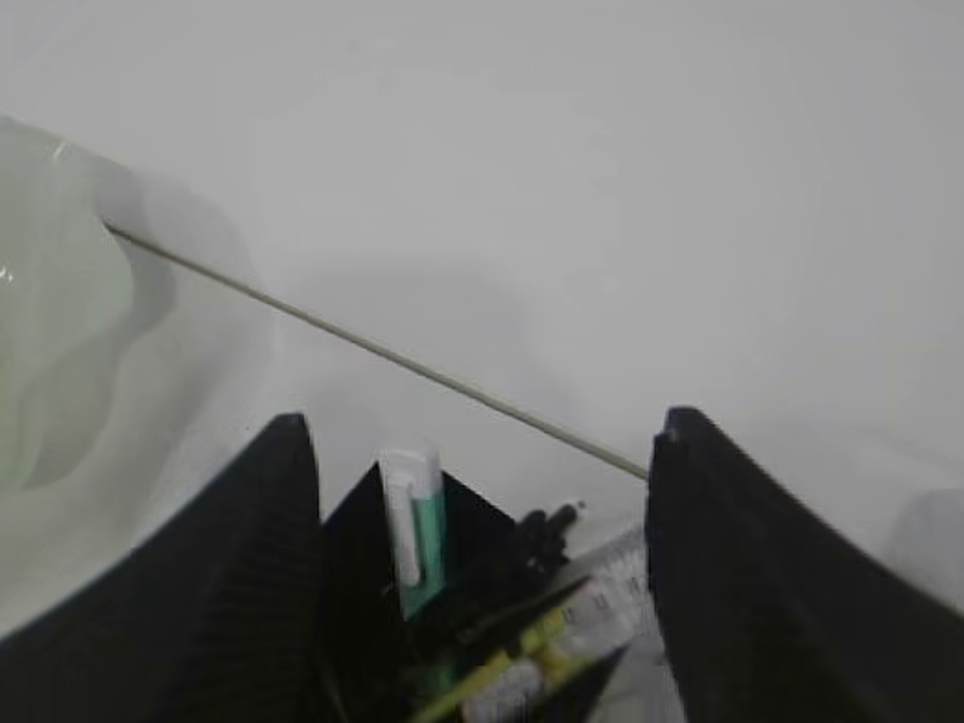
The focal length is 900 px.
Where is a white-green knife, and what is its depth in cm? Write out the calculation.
Location: (413, 521)
Edges: (407, 452), (430, 599)
Span in pixels = √((430 − 407)² + (599 − 452)²) = 149 px
Physical span ≈ 3.9 cm
Distance from the camera = focal length × physical span ÷ span in pixels = 900 × 3.9 ÷ 149 = 23.6 cm
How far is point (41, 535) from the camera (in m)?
0.32
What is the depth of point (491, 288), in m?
0.39
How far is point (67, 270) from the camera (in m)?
0.35
